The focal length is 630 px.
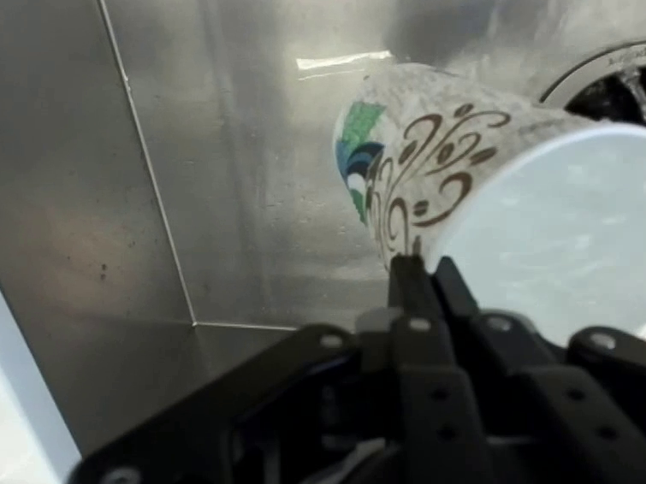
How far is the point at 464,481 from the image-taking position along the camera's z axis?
0.078 metres

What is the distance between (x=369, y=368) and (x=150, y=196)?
30.2 cm

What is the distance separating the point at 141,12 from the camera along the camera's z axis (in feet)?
1.092

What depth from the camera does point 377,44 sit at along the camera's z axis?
322 mm

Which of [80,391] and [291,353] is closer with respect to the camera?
[291,353]

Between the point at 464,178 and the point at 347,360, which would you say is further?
the point at 464,178

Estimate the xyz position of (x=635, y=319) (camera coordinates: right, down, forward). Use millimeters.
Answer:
(98, 24, 201)

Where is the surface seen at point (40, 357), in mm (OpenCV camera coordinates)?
(-131, 54, 288)

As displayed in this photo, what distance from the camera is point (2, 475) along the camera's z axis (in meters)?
0.313

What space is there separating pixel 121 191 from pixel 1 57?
0.114m

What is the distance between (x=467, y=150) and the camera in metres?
0.168

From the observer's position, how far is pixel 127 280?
371 mm

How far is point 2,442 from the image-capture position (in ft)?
0.966

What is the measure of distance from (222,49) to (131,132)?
3.13 inches

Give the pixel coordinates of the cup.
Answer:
(438, 147)

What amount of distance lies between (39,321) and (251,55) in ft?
0.567

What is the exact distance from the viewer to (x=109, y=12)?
33.6 cm

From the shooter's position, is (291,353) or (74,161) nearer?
(291,353)
